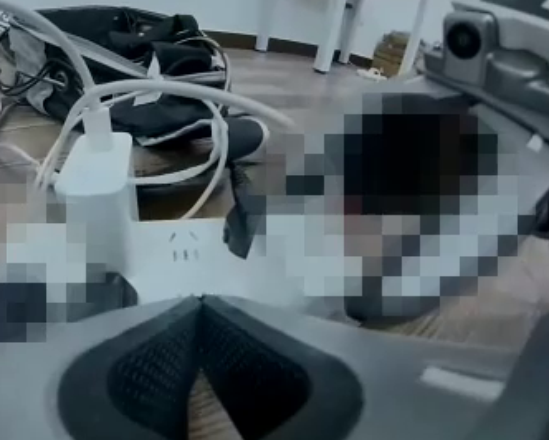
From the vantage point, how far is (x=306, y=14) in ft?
4.336

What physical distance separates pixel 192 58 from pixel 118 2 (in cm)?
106.7

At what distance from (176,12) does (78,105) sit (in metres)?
1.341

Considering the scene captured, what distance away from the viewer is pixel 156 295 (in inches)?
4.64

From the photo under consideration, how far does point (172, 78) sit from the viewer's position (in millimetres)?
242

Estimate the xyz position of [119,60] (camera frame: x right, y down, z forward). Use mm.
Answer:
(-169, -183, 211)

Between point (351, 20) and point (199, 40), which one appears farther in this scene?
point (351, 20)

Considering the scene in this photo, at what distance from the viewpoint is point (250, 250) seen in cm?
14.8

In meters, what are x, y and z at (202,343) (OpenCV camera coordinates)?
(-0.029, 0.055, 0.103)

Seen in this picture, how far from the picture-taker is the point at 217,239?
159mm

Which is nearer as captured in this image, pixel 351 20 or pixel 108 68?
pixel 108 68

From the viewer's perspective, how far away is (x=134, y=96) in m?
0.240

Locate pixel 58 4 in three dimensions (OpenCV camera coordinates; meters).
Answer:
(-0.883, -0.940, 0.562)

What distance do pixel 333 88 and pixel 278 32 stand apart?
2.917ft

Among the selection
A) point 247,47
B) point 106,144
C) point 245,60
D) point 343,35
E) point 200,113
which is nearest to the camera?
point 106,144

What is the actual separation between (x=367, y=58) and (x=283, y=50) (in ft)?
3.035

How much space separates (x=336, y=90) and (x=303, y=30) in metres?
0.994

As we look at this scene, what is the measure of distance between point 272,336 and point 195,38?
1.293ft

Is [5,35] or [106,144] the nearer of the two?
[106,144]

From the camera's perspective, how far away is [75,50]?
56mm

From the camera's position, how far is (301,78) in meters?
0.815

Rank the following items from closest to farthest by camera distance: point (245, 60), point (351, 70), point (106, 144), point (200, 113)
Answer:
point (106, 144) < point (200, 113) < point (245, 60) < point (351, 70)

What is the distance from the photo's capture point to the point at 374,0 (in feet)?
4.988
